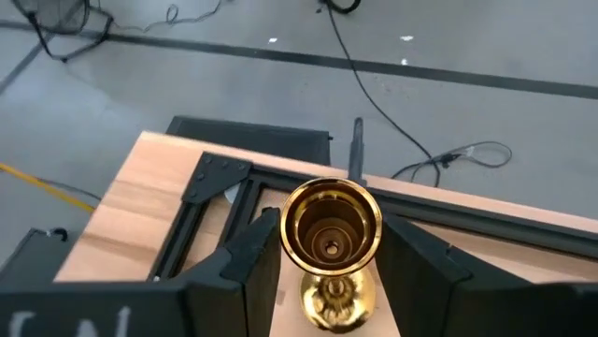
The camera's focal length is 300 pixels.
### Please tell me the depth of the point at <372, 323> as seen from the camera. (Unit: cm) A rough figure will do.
27 cm

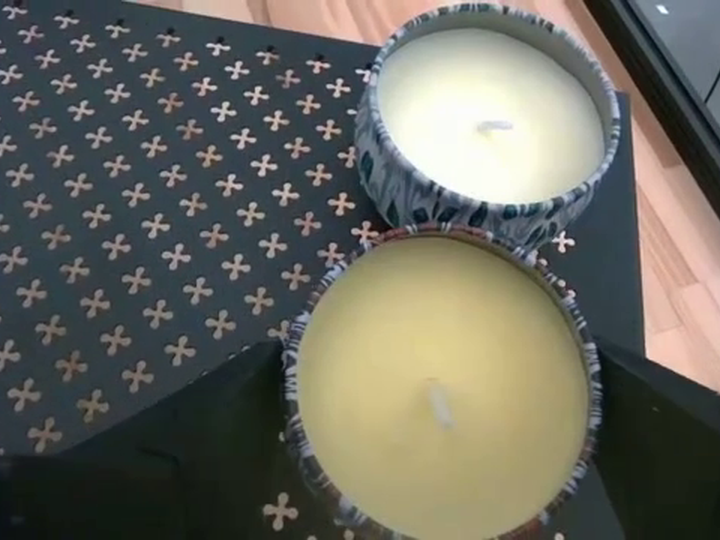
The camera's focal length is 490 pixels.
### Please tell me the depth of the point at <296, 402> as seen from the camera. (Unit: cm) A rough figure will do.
8 cm

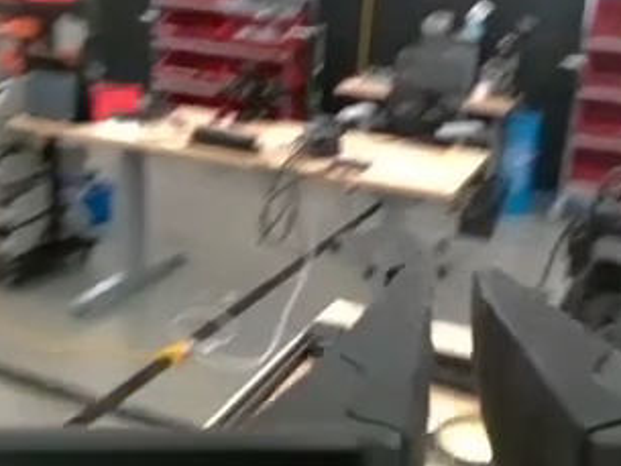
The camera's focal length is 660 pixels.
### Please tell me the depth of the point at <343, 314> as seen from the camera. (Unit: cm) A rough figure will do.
105 cm

